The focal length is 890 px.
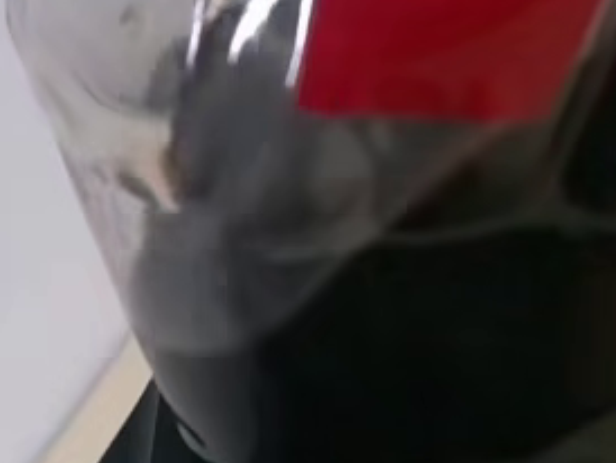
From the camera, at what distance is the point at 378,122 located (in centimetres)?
6.5

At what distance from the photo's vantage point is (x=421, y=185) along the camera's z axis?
2.45 inches

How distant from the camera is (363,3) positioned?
6.6cm

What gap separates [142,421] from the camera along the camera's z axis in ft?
0.233

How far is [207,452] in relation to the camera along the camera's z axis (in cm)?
6.6

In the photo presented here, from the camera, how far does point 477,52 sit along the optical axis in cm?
6.4

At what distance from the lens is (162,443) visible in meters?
0.069

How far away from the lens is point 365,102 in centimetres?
6.6
